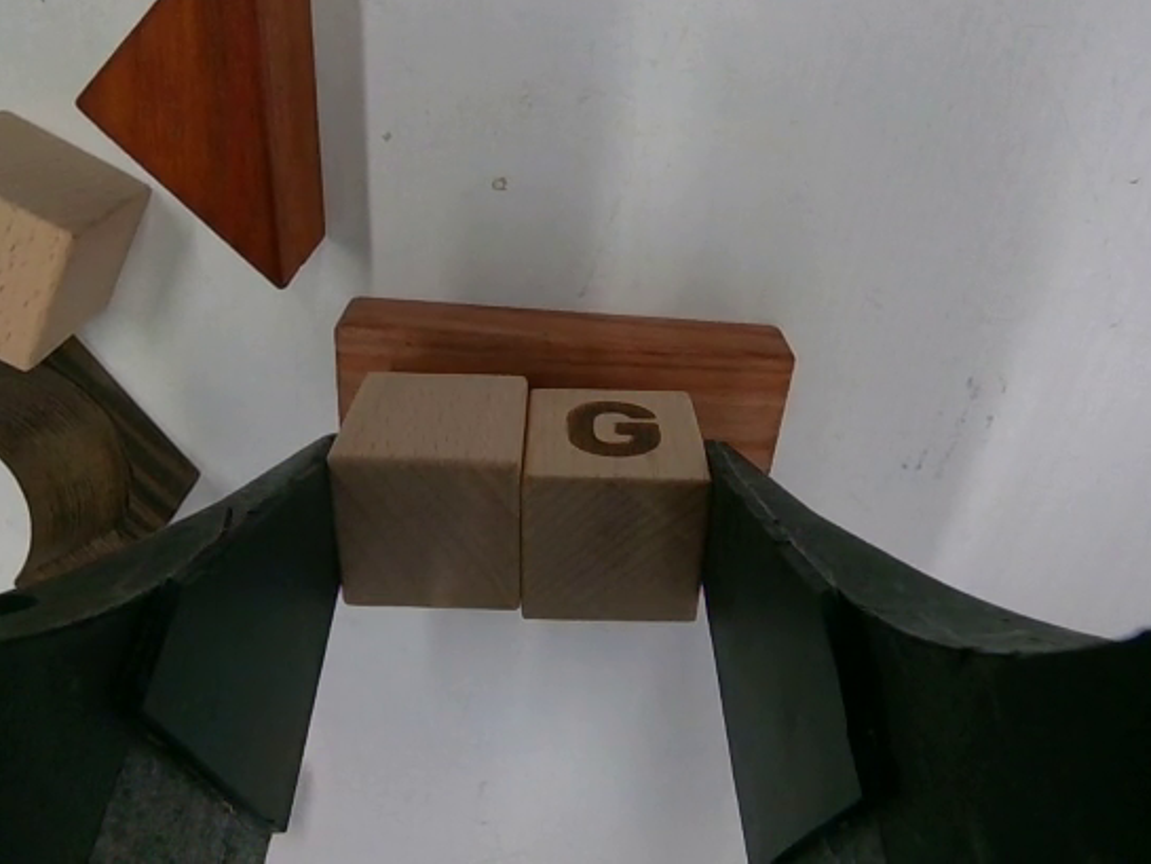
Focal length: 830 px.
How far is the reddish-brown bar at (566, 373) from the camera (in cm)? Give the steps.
Physical size: about 8.9 cm
Edge pixels: (337, 346), (785, 399)
Apparent size = sqrt((785 - 337)^2 + (399 - 346)^2) = 451 px
Distance = focal length * physical size / apparent size = 830 * 8.9 / 451 = 16.4 cm
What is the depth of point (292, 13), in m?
0.134
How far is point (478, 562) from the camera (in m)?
0.134
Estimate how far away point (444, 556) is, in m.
0.133
